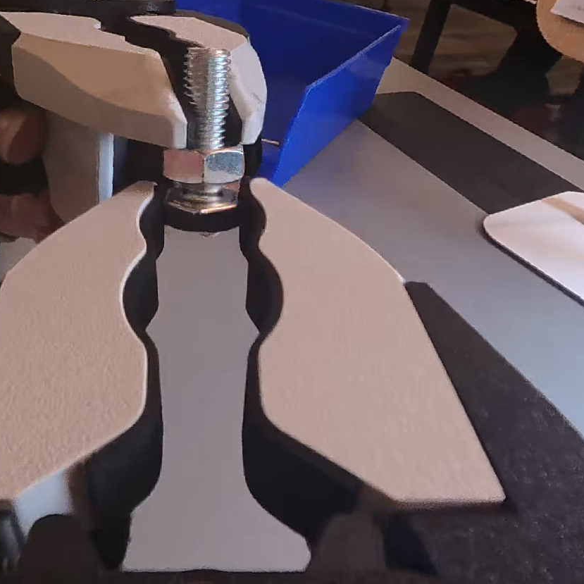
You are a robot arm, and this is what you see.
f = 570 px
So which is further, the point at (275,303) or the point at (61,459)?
The point at (275,303).
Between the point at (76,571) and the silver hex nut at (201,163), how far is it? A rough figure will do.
Approx. 3 in.
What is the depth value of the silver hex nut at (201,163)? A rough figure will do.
Approx. 4 in.
